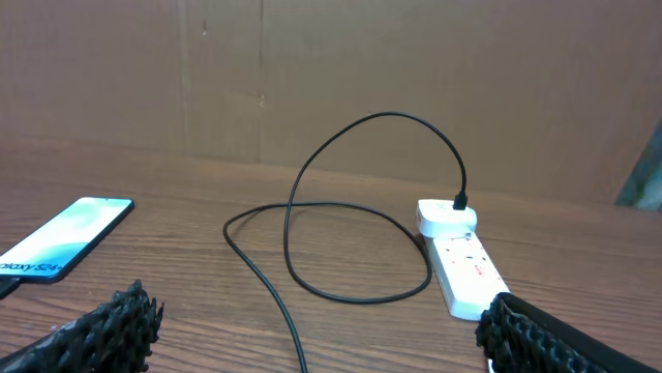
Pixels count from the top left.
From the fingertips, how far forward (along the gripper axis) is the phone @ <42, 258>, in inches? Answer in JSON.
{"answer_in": 8.4}
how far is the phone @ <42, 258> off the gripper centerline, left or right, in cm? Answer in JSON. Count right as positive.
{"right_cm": -30.2}
